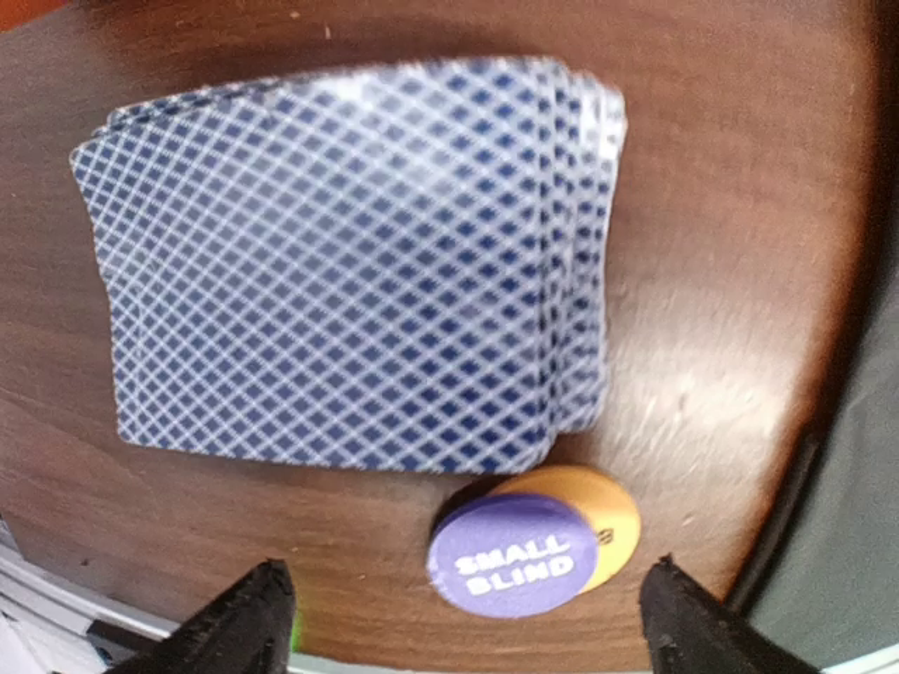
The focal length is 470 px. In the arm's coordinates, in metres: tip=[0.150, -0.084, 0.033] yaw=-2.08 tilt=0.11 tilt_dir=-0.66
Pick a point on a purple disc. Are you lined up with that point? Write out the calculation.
Purple disc: at (513, 555)
Spot straight below the gripper: (466, 529)
Gap right in the picture ≈ 0.012 m
Gap up in the picture ≈ -0.009 m
Picture right, in the arm's axes = (cos(yaw), sin(yaw)) = (cos(-2.08), sin(-2.08)) = (-0.487, -0.873)
Picture up, in the arm's axes = (-sin(yaw), cos(yaw)) = (0.873, -0.487)
Move = gap right × picture right + gap up × picture up = 0.012 × (-0.487, -0.873) + (-0.009) × (0.873, -0.487) = (-0.014, -0.006) m
Target = tip + move = (0.150, -0.084) + (-0.014, -0.006) = (0.136, -0.090) m
Length of the move = √((-0.014)² + (-0.006)²) = 0.015 m
Lined up (within 0.02 m)? 0.015 < 0.02, so yes
